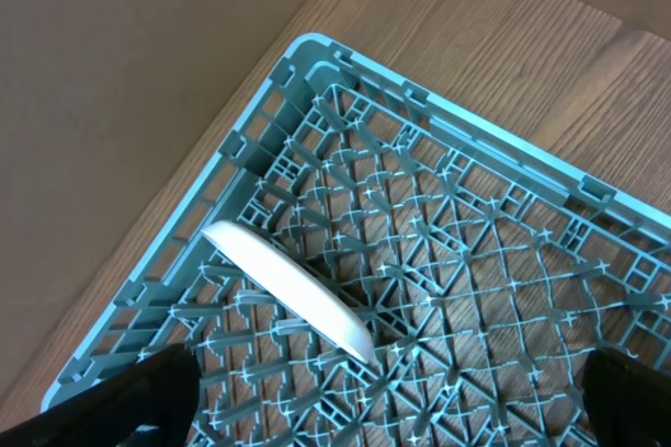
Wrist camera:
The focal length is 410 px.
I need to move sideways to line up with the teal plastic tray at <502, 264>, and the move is 117mm to the right.
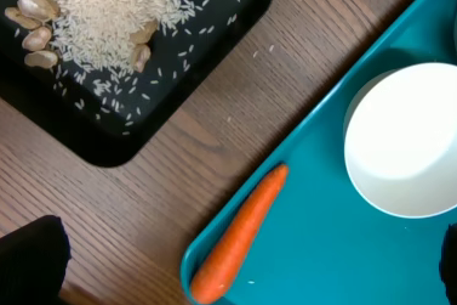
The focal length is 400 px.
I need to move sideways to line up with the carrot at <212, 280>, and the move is 35mm to the left.
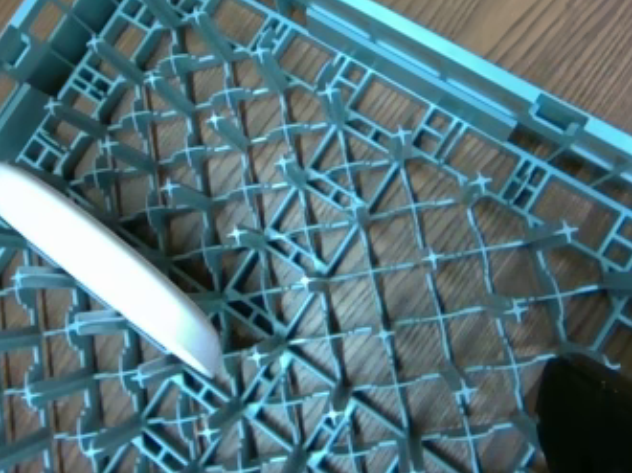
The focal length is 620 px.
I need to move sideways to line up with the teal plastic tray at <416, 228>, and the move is 117mm to the right.
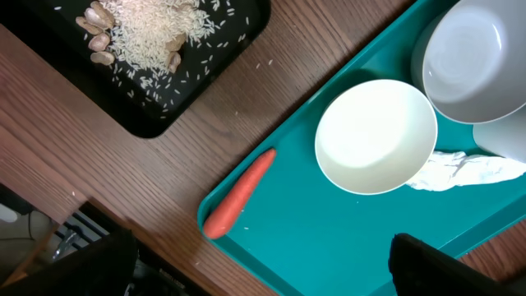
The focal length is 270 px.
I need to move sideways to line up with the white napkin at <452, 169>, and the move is 220mm to the right.
